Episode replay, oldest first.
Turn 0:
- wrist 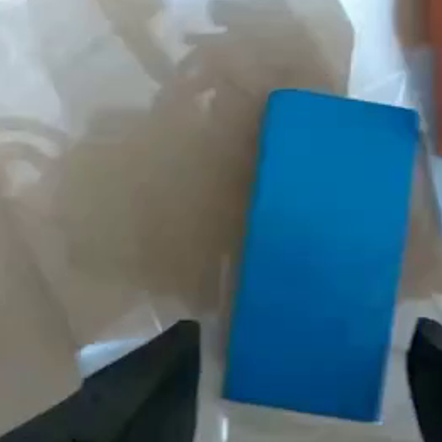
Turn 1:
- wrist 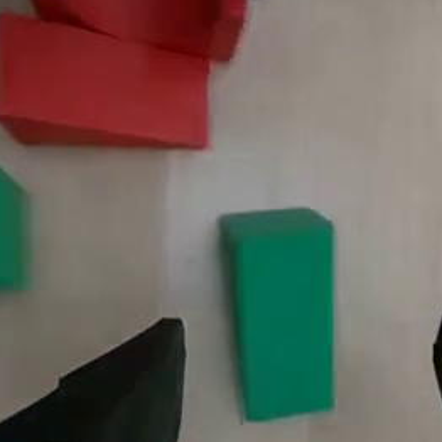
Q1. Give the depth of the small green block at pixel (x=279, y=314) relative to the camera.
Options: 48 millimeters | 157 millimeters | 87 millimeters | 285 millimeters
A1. 157 millimeters

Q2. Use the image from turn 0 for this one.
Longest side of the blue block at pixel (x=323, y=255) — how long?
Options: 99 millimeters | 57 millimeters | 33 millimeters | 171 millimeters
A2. 57 millimeters

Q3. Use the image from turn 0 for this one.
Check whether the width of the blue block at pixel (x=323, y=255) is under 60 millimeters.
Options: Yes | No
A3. Yes

